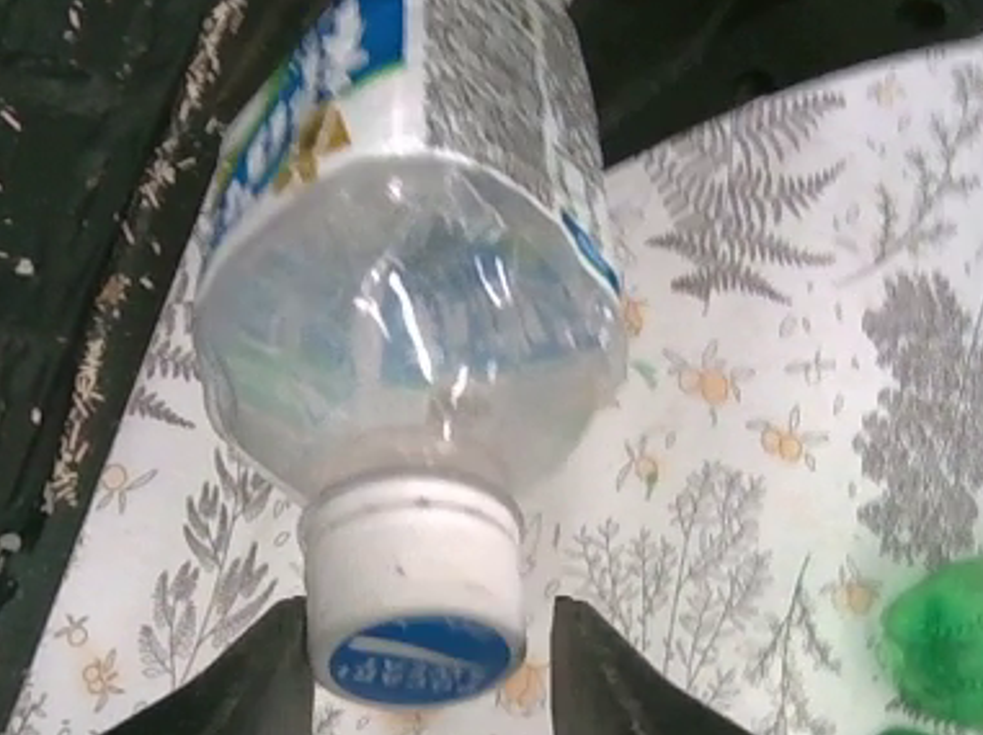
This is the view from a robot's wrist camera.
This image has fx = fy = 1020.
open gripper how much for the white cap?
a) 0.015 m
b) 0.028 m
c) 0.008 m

b

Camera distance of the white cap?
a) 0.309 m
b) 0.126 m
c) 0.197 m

b

